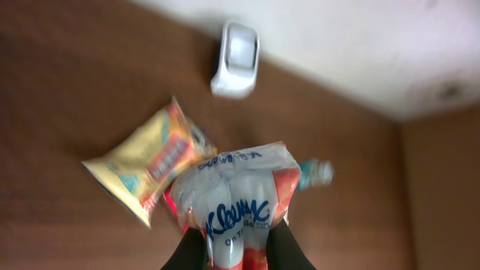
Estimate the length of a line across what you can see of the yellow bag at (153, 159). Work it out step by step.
Real size ~ 18.3 cm
Edges: (114, 195), (193, 124)
Size in pixels = sqrt((193 - 114)**2 + (195 - 124)**2) = 106 px
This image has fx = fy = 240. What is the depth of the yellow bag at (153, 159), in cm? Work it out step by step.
Distance from the camera = focal length * real size / size in pixels = 240 * 18.3 / 106 = 41.4 cm
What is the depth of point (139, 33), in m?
0.482
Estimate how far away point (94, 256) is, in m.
0.371
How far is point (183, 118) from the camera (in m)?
0.462
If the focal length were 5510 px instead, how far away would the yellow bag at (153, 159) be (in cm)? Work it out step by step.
Distance from the camera = focal length * real size / size in pixels = 5510 * 18.3 / 106 = 951.3 cm
